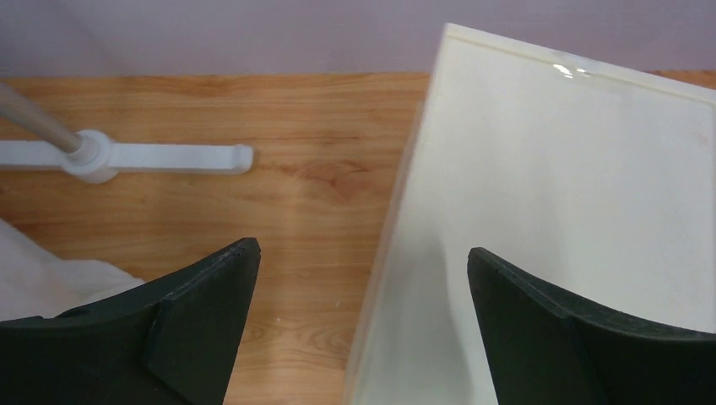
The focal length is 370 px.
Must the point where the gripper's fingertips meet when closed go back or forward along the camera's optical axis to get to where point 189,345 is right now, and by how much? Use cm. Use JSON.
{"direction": "back", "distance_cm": 5.7}

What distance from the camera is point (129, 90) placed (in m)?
0.459

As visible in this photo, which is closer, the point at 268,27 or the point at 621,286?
the point at 621,286

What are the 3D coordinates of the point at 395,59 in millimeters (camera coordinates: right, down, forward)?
(39, -184, 456)

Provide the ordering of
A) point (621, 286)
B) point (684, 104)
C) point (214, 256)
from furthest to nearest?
1. point (684, 104)
2. point (621, 286)
3. point (214, 256)

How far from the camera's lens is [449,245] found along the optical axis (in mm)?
175

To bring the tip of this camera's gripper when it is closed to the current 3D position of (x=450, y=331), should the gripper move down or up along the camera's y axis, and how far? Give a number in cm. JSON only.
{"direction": "down", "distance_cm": 3.8}

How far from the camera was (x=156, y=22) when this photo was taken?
385 millimetres

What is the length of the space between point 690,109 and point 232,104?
440 millimetres

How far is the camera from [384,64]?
0.464 meters

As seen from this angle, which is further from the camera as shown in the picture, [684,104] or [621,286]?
[684,104]

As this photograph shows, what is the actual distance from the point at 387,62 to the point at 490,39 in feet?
0.876

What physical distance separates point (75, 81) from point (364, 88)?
1.210 ft

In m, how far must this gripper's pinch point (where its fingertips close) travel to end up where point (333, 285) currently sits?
0.262

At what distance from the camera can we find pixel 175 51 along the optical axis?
1.395 feet

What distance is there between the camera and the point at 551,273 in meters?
0.173

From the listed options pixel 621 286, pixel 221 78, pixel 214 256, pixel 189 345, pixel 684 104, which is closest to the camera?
pixel 189 345

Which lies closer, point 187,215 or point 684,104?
point 684,104

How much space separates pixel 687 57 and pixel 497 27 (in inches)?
11.11

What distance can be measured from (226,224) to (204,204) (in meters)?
0.037

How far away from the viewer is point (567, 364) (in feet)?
0.252

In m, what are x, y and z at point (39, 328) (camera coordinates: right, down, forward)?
(-0.045, 0.017, 0.050)

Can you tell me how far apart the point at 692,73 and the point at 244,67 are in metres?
0.609

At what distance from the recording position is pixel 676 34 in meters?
0.434

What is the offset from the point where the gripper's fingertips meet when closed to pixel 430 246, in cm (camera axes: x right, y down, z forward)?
(3.2, 0.1, 2.5)

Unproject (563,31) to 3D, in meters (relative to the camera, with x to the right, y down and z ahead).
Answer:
(0.233, -0.205, 0.422)

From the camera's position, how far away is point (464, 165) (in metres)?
0.187
